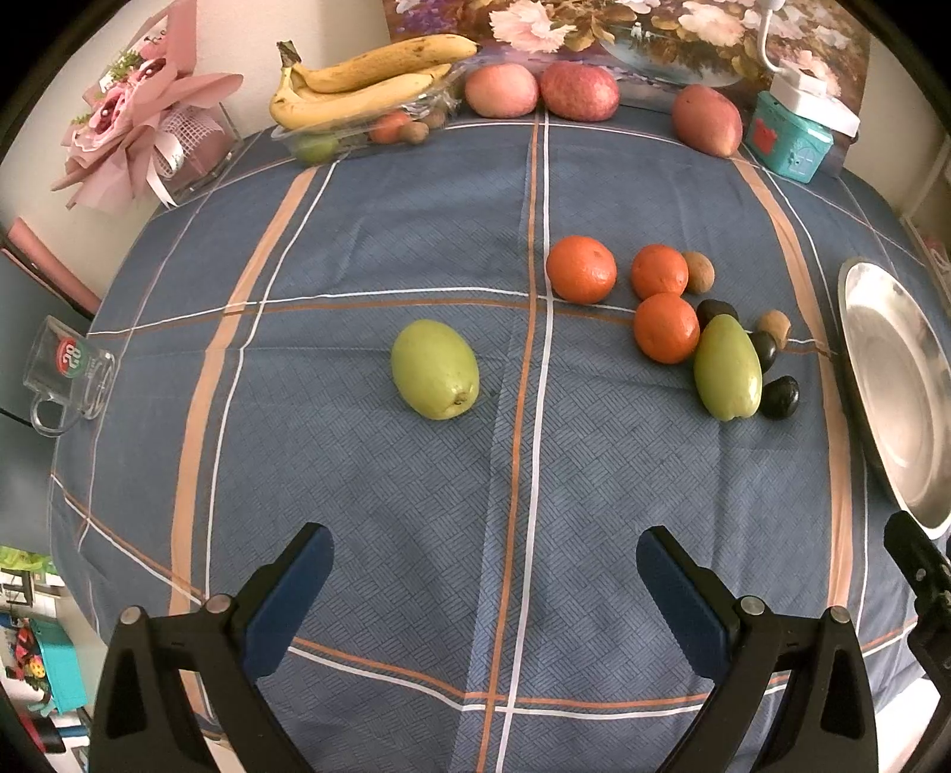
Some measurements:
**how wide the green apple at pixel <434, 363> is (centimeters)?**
3.7

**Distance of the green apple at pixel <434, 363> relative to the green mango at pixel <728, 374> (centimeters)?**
13.4

